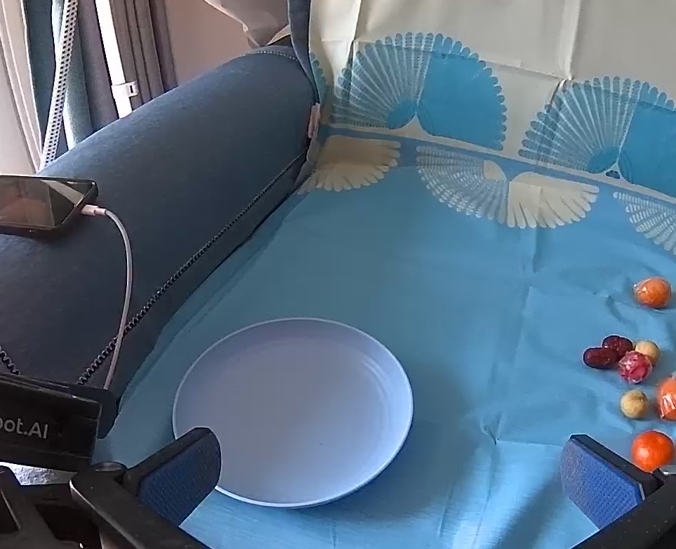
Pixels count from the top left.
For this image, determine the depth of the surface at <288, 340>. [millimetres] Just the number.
497

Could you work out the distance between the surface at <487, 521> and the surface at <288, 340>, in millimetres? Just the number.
247

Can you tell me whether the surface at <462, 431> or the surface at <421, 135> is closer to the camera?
surface at <462, 431>

